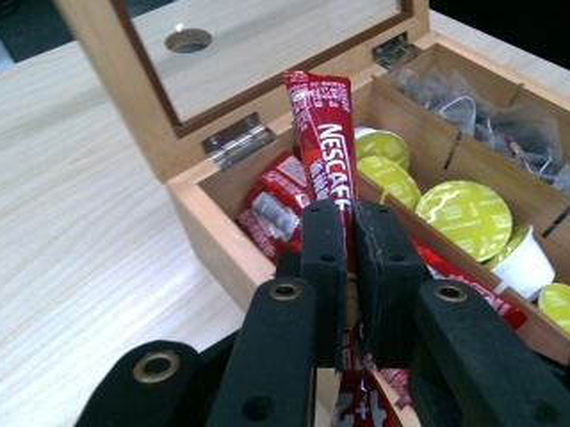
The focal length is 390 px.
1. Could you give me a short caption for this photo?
Gripper holding a sachet over an open box
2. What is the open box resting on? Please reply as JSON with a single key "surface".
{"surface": "light wooden table"}
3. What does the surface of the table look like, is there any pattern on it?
The table has a pale, streaky wood-grain pattern.
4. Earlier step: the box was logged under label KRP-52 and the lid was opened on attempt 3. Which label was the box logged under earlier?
The box was logged under label KRP-52.
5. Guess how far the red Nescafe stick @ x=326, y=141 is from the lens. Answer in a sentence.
From where the picture was taken, the red Nescafe stick @ x=326, y=141 is about 12.4cm away.
